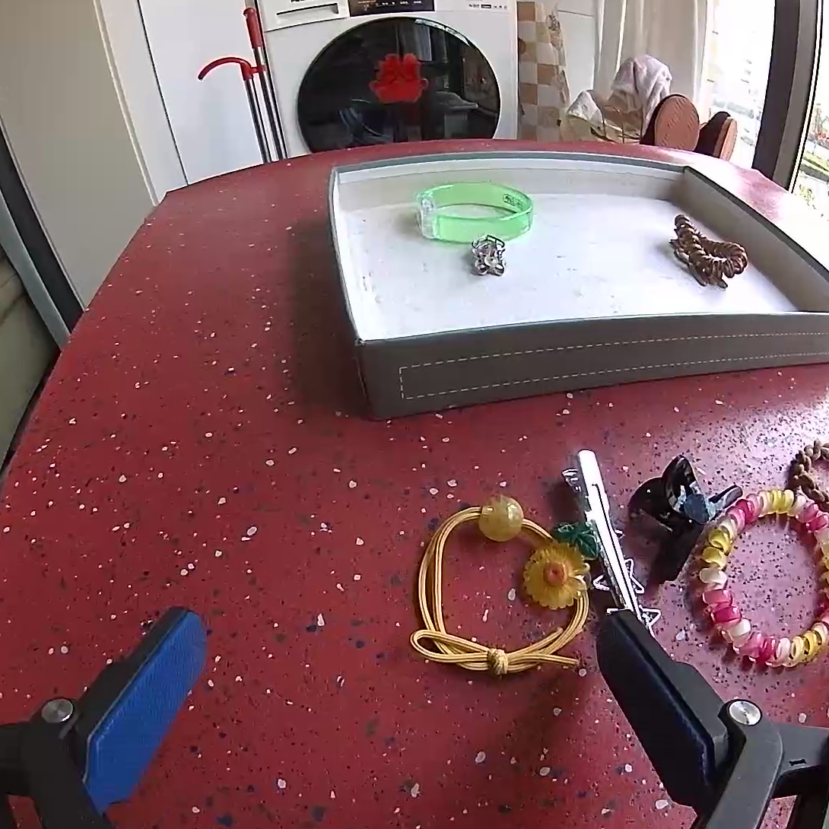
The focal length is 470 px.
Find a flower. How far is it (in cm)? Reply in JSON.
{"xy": [553, 575], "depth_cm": 12.5}
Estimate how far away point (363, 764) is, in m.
0.107
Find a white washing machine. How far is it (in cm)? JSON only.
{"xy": [392, 74], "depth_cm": 79.9}
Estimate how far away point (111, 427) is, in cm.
19.2
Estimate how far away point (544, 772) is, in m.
0.100
